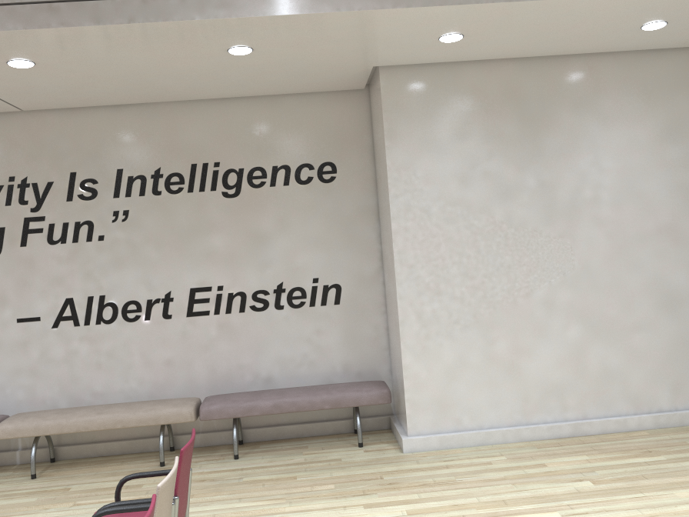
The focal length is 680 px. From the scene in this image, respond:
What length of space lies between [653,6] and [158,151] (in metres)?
4.65

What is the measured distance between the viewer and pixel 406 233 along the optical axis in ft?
20.4

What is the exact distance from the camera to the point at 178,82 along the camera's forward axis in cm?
615

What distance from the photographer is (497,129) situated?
627cm

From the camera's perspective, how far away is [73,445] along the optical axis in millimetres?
6839

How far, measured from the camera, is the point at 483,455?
5.97m

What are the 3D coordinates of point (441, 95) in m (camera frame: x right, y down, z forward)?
(0.89, -1.50, 6.23)

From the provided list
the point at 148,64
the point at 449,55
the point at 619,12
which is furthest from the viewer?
the point at 449,55

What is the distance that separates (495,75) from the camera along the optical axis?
6.26 metres

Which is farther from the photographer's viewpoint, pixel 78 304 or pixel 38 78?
pixel 78 304

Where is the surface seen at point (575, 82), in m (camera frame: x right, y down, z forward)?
(2.15, -1.63, 6.31)

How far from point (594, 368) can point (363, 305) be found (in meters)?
2.30

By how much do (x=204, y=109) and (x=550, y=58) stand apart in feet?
11.2

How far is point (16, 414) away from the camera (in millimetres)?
6600

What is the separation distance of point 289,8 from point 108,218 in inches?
130

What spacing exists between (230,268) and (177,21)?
9.68 feet

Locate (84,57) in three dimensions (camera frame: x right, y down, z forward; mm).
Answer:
(-1988, -1540, 5188)

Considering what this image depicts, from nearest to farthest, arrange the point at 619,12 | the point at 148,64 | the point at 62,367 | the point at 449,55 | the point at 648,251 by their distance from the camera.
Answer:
the point at 619,12
the point at 148,64
the point at 449,55
the point at 648,251
the point at 62,367

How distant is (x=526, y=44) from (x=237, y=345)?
13.0 feet

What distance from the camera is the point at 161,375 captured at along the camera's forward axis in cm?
693

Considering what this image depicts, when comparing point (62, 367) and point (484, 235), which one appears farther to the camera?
point (62, 367)

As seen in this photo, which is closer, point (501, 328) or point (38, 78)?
point (38, 78)

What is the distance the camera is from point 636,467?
5377mm
